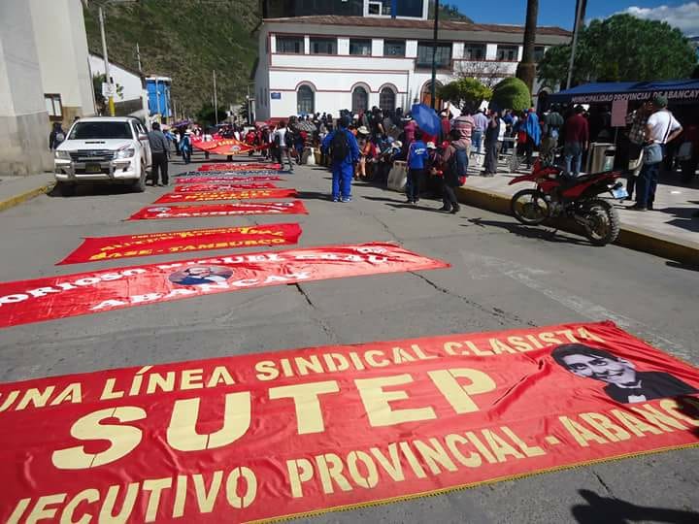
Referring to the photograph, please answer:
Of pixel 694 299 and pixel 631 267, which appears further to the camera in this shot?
pixel 631 267

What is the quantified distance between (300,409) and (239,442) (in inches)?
18.4

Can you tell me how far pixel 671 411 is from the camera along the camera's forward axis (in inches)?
129

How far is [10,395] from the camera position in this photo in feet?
11.3

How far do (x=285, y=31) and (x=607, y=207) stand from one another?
158 ft

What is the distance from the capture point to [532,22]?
2148 centimetres

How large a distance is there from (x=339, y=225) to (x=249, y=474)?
660 centimetres

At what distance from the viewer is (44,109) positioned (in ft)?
61.2

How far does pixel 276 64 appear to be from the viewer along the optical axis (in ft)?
165

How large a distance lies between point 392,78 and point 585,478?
54320 mm

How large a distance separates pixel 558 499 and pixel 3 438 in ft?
10.1

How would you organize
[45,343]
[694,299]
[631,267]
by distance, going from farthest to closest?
[631,267] → [694,299] → [45,343]

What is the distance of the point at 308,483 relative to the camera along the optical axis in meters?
2.64

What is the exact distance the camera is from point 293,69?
166 feet

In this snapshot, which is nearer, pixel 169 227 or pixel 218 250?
pixel 218 250

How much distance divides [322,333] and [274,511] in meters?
2.06

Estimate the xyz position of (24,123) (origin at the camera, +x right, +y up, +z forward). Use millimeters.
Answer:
(-10552, 4495, 16797)

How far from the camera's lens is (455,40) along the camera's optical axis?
53.3 meters

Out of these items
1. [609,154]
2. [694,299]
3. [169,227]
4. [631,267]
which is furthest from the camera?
[609,154]

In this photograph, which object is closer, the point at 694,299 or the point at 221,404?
the point at 221,404

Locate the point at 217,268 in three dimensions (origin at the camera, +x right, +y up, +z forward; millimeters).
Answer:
(-1620, -78, 6367)

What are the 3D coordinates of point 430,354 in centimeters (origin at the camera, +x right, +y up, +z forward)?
(63, -72, 399)

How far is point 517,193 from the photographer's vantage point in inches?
360
